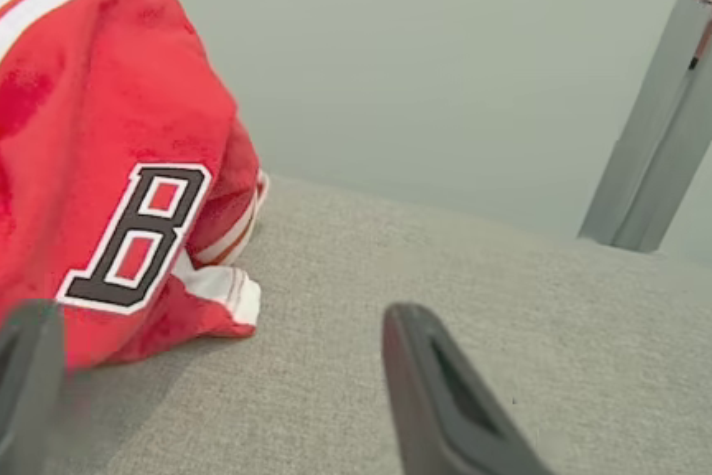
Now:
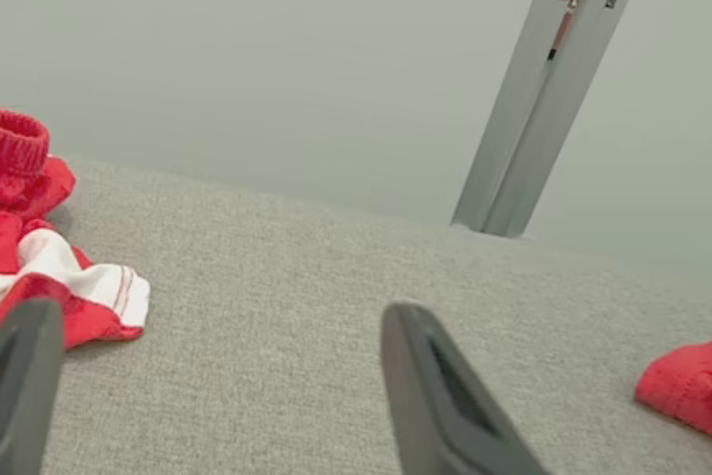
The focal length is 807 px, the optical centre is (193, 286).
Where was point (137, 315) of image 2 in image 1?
[249, 315]
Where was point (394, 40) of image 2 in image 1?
[523, 46]
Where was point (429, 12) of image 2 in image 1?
[562, 17]
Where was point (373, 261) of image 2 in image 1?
[494, 270]
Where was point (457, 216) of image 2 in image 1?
[585, 228]
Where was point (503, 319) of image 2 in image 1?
[633, 337]
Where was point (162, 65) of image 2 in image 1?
[281, 70]
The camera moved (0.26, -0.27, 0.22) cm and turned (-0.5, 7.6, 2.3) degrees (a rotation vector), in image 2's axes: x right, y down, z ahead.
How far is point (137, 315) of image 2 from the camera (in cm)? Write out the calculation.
In image 1: (249, 315)
Lens distortion: small
With the camera's turn undone = (249, 315) rotated by (0.5, -7.6, -2.3) degrees = (143, 308)
Parallax in y = 308 - 315 = -7 px, too small to triangulate
Estimated depth ≈ 31.9 cm
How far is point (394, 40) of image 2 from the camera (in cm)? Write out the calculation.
In image 1: (523, 46)
Lens distortion: small
With the camera's turn undone = (523, 46) rotated by (0.5, -7.6, -2.3) degrees = (395, 38)
Parallax in y = 38 - 40 = -2 px, too small to triangulate
Estimated depth ≈ 70.6 cm
